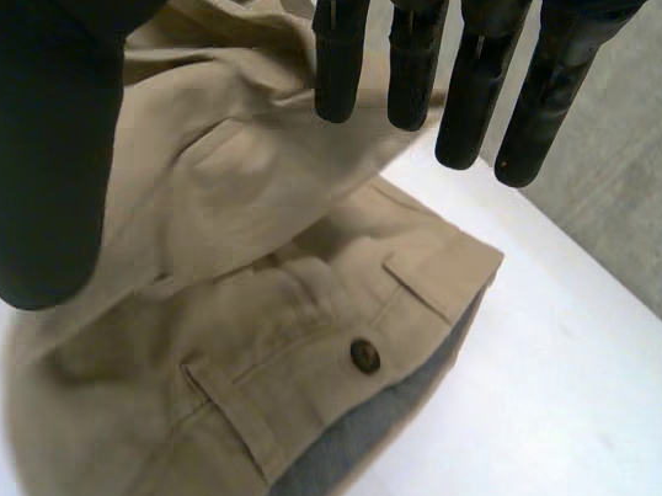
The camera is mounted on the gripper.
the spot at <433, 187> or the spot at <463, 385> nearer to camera The spot at <463, 385>.
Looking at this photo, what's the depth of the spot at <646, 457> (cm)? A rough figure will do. 35 cm.
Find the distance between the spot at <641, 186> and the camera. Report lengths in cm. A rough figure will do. 61 cm.
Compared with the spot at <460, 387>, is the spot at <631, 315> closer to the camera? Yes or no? No.
